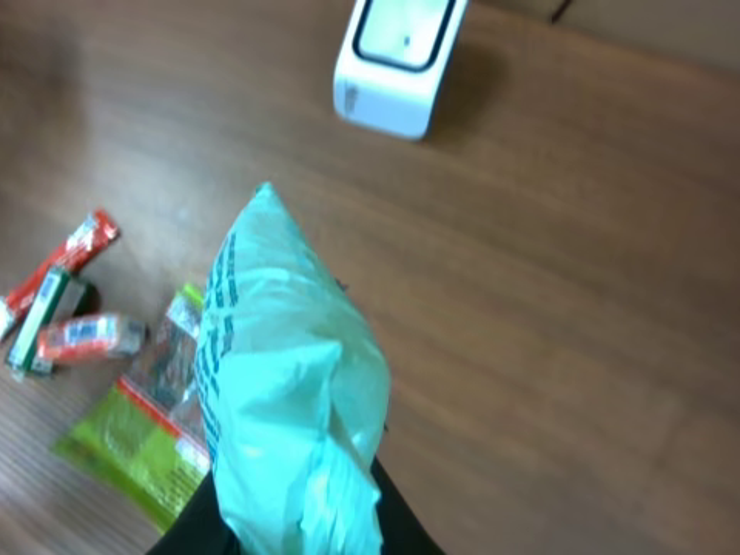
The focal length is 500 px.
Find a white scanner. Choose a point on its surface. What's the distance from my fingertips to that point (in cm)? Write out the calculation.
Where the fingertips would meet: pixel (299, 459), depth ≈ 9.5 cm
White scanner: pixel (403, 31), depth ≈ 40.7 cm
Ahead = object depth - fingertip depth = 40.7 - 9.5 = 31.2 cm
Right of the fingertips ≈ 8.4 cm
Down from the fingertips ≈ -23.5 cm
Total distance = √(ahead² + right² + down²) = √(31.2² + 8.4² + (-23.5)²) = 40.0 cm
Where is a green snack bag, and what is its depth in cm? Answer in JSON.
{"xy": [136, 444], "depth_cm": 41.7}
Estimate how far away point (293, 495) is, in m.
0.074
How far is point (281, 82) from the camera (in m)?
0.498
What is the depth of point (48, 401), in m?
0.444
